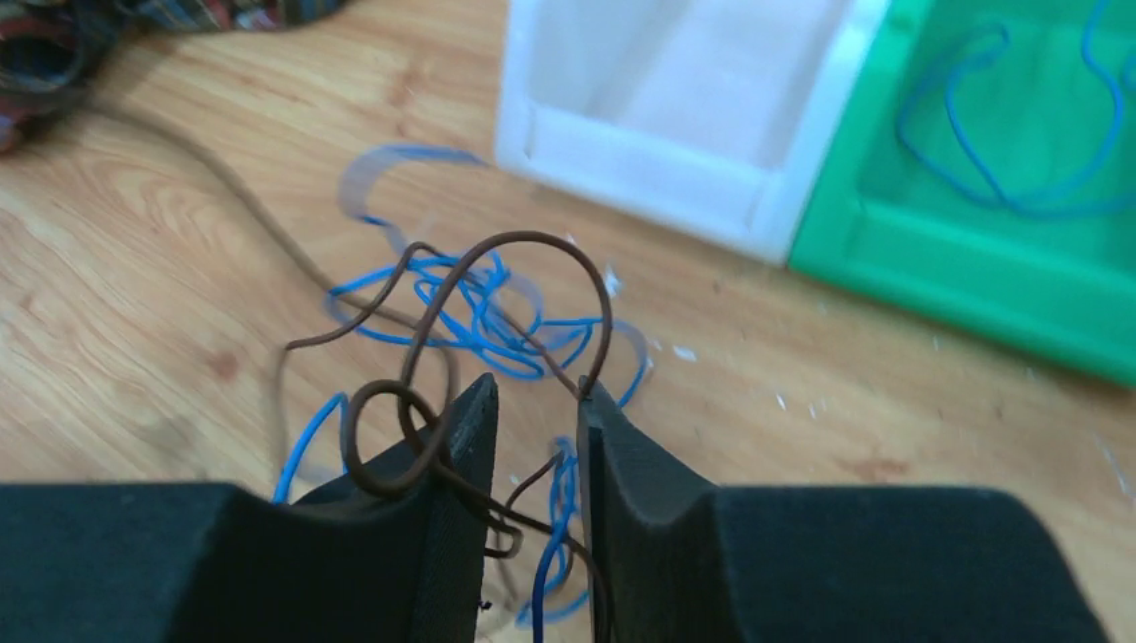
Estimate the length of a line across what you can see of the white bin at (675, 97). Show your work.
Physical size ≈ 12.0 cm
Opposite edges: (500, 96), (834, 131)
Apparent size = √((834 − 500)² + (131 − 96)²) = 336 px
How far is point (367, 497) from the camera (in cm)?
7.4
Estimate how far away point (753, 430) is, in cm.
20.2
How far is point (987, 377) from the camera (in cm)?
19.6
